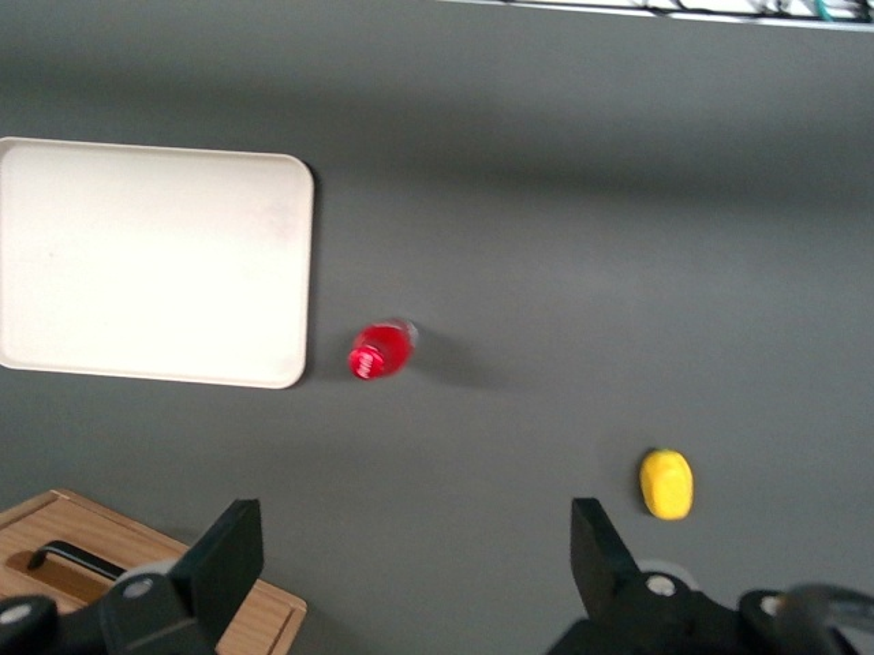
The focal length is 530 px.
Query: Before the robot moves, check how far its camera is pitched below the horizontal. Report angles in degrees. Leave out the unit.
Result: 85
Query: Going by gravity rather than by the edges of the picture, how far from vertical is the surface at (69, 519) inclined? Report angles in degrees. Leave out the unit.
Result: 0
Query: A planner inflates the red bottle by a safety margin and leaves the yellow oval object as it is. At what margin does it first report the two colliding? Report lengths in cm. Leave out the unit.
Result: 29.1
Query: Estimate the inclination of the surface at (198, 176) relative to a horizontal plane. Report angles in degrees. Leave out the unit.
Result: 1
